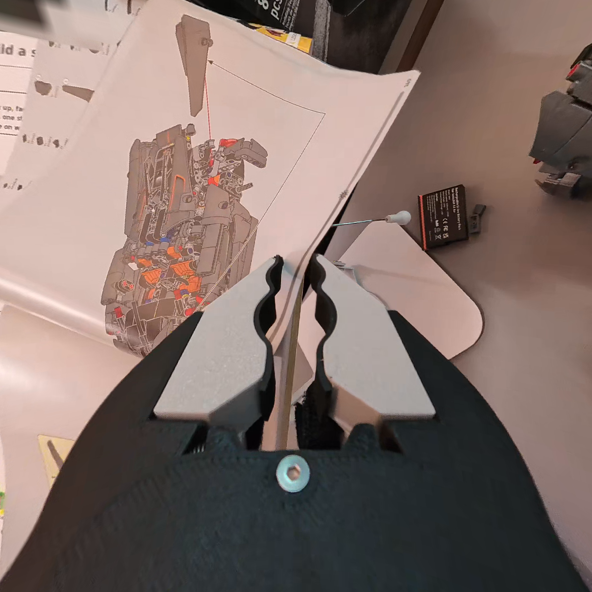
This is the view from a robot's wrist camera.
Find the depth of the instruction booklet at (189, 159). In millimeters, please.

169 millimeters

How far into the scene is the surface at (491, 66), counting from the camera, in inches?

9.1 inches

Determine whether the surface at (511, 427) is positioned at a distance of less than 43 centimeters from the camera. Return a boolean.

True

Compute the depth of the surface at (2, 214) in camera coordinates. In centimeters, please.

17.9 centimeters

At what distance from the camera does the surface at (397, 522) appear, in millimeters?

45 millimeters

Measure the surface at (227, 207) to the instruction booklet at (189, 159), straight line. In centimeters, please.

4.4 centimeters

